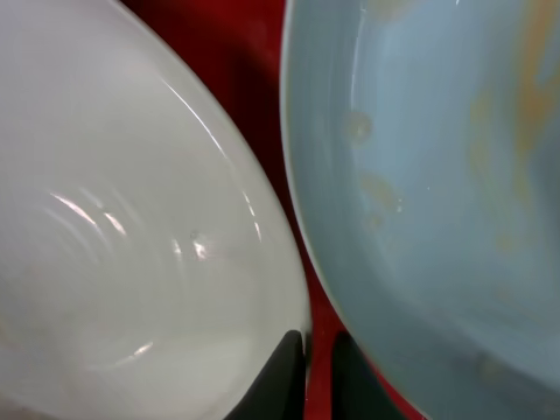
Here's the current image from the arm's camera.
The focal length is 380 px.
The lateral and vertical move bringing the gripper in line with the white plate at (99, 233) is 7 centimeters left and 1 centimeter up.
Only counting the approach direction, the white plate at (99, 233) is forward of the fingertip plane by 3 centimeters.
